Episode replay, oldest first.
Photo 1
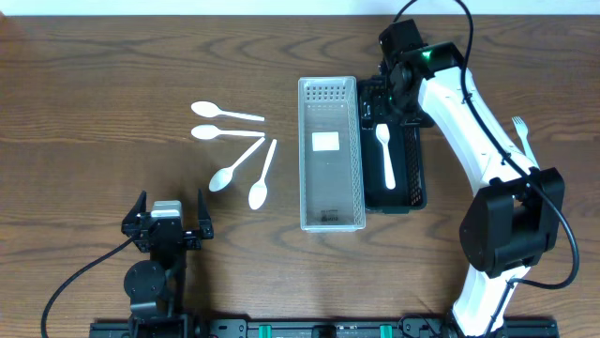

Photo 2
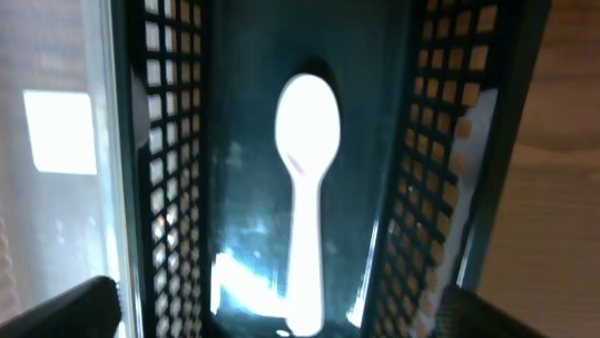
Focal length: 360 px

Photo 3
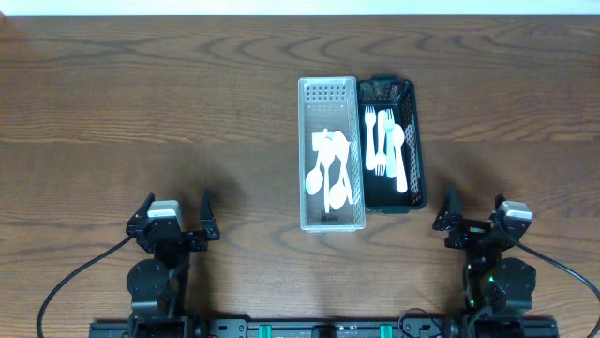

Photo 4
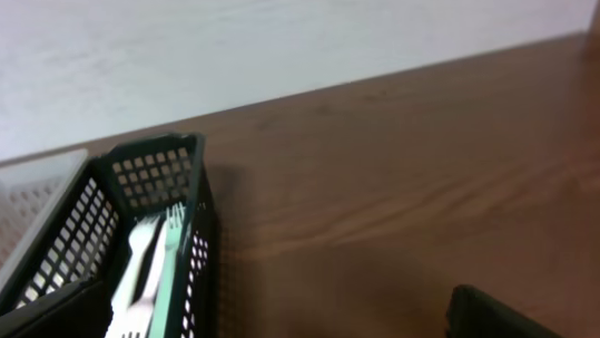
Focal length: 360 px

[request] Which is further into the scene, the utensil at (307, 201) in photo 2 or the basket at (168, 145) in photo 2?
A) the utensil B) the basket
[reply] A
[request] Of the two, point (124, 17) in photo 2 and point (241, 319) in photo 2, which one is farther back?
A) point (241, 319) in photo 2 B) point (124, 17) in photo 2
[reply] A
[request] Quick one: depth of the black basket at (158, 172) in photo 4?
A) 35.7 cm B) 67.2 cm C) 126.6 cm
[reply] A
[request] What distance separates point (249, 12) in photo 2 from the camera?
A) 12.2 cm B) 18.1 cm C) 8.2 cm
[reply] B
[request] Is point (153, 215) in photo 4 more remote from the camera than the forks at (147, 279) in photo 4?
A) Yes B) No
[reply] A
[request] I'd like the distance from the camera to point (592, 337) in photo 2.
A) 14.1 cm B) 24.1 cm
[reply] B
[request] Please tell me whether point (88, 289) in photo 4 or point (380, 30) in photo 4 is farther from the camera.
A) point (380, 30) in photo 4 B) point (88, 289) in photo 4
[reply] A
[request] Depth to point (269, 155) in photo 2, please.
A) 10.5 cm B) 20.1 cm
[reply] B
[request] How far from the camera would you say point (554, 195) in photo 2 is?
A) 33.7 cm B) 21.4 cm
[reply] B
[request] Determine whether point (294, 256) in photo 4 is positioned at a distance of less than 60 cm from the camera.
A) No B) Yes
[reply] B
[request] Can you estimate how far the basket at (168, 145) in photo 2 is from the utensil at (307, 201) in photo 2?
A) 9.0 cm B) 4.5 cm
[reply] A
